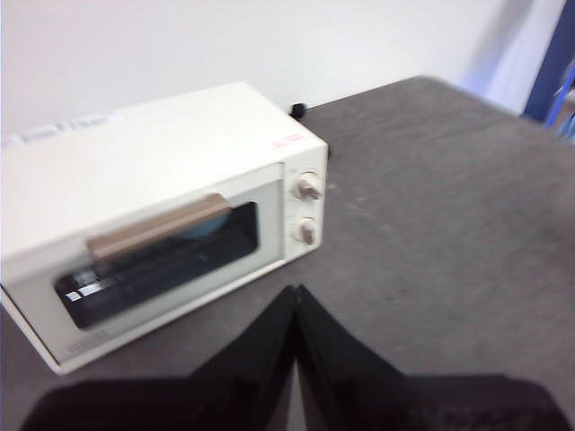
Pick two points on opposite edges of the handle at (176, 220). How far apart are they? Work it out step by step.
True size ≈ 13.1 cm
Edges: (90, 252), (227, 202)
Apparent size = √((227 - 90)² + (252 - 202)²) = 146 px
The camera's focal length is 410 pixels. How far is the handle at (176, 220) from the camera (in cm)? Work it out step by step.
Distance from the camera = focal length · true size / apparent size = 410 · 13.1 / 146 = 36.8 cm
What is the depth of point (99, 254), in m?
0.36
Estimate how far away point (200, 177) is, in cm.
42.4
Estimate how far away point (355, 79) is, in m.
1.01
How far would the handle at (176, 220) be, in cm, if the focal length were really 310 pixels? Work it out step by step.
Distance from the camera = focal length · true size / apparent size = 310 · 13.1 / 146 = 27.8 cm
